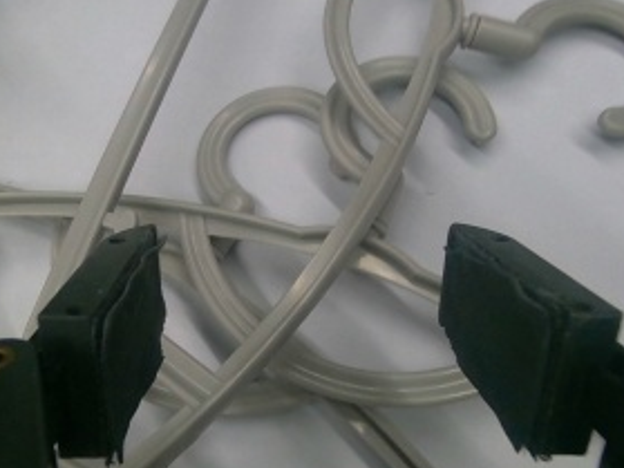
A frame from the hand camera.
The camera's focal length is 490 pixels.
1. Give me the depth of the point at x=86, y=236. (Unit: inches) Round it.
6in
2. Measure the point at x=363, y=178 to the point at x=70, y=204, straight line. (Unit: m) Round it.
0.11m
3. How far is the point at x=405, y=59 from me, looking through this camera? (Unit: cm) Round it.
20cm
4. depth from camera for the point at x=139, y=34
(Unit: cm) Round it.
23cm
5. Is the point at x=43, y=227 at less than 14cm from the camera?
No
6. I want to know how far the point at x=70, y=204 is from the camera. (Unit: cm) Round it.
17cm
